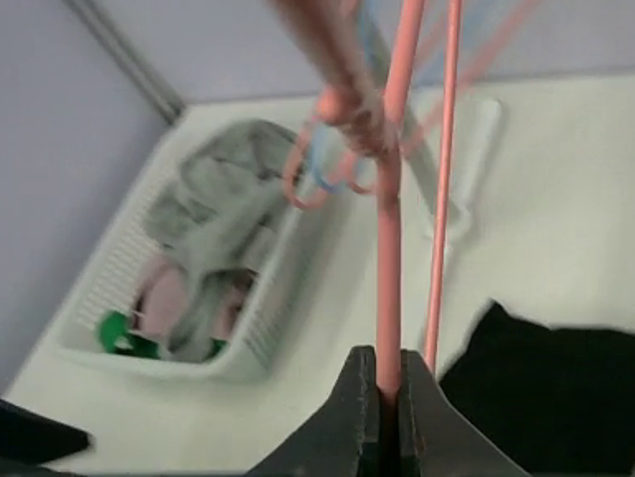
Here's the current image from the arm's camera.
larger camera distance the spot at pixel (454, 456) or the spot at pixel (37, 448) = the spot at pixel (37, 448)
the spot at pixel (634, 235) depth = 0.60 metres
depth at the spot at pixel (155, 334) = 0.70 metres
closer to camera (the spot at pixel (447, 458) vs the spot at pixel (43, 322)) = the spot at pixel (447, 458)
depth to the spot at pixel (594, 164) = 0.67 metres
